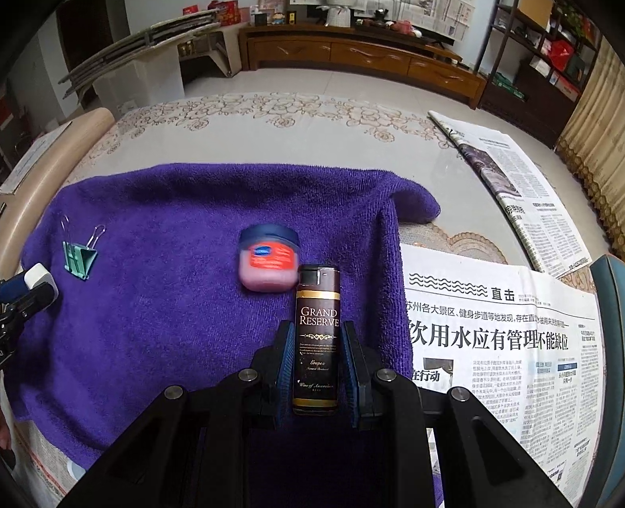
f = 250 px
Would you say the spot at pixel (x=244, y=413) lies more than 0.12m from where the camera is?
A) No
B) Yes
A)
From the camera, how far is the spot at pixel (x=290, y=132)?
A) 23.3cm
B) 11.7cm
A)
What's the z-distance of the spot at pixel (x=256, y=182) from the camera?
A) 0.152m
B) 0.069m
A)
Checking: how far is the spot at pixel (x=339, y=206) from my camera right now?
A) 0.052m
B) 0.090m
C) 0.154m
C)
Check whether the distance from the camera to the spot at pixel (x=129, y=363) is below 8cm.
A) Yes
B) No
B)
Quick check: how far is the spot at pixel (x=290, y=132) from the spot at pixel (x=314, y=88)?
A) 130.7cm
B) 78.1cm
A)
